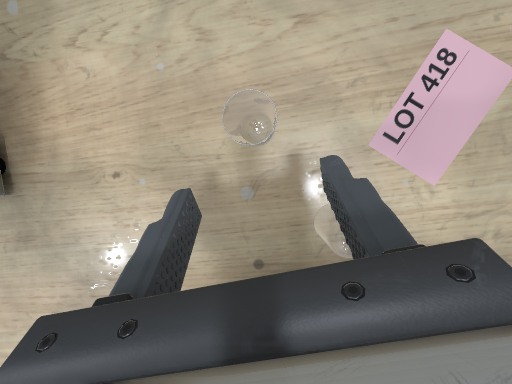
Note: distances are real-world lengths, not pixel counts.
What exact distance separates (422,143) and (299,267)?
0.570 feet

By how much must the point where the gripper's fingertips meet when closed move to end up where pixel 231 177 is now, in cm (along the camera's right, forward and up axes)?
(-2.7, 13.9, 1.3)

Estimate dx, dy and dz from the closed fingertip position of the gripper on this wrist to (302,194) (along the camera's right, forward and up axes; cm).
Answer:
(4.7, 13.3, -0.5)

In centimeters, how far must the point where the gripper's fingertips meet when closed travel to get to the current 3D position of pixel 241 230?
15.0

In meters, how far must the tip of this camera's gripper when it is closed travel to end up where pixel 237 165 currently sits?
0.141

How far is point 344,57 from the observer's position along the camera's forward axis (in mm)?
270

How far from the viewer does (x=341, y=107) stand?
0.275 metres

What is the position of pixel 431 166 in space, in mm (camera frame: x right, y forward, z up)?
(172, 270, 25)

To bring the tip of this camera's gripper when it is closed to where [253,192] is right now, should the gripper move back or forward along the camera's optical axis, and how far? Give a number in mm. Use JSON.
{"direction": "forward", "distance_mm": 138}

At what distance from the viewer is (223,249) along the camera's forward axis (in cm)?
29.9

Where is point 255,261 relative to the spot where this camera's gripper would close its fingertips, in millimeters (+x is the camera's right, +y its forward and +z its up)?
(-1, 144, -76)

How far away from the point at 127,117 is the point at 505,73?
0.374 metres

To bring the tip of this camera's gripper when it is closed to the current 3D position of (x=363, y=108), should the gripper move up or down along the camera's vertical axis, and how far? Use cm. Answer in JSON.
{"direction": "up", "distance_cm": 8.0}

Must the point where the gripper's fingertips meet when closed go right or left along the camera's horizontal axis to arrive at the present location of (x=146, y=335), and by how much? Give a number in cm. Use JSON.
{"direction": "left", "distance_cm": 2.4}

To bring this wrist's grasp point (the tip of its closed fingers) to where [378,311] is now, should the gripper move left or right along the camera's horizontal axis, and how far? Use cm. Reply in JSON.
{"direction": "right", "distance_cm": 2.2}

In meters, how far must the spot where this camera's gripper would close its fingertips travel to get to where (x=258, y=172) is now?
0.137

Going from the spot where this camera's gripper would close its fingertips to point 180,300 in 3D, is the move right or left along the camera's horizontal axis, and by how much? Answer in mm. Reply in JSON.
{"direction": "left", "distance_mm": 19}

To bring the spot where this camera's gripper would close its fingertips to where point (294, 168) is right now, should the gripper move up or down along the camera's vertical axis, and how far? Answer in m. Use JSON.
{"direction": "up", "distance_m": 0.022}

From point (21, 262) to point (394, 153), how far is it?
1.421 ft

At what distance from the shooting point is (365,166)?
0.277m
